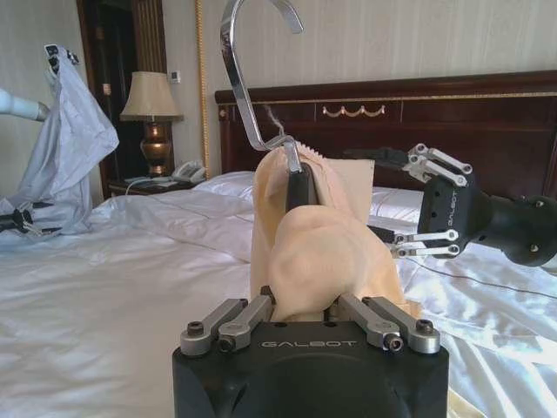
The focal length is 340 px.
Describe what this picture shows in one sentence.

A robot gripper holds peach-coloured fabric with a hanger over a bed with white bedding, while another robotic gripper reaches in from the right.

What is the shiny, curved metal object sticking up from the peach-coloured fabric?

It is the metal hook of a clothes hanger.

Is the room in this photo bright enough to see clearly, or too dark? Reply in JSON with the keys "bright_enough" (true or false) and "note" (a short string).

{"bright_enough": true, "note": "The room is lit well enough to make out the main objects."}

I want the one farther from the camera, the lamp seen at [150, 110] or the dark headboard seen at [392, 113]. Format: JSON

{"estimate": "lamp"}

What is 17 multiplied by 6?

17 multiplied by 6 is 102.

